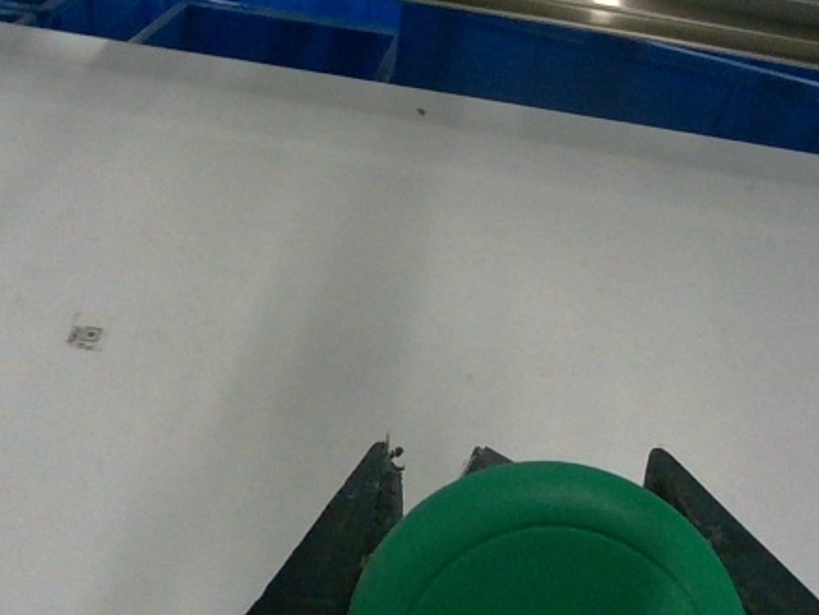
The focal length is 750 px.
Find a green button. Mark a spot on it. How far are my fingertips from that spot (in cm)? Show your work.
Where the fingertips would meet: at (515, 467), depth ≈ 10.1 cm
Green button: at (551, 604), depth ≈ 6.6 cm
Ahead = object depth - fingertip depth = 6.6 - 10.1 = -3.5 cm
Right of the fingertips ≈ 0.0 cm
Down from the fingertips ≈ 0.4 cm
Total distance = √(ahead² + right² + down²) = √((-3.5)² + 0.0² + 0.4²) = 3.5 cm
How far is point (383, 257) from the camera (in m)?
0.380
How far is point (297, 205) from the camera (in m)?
0.399
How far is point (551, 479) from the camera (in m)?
0.069
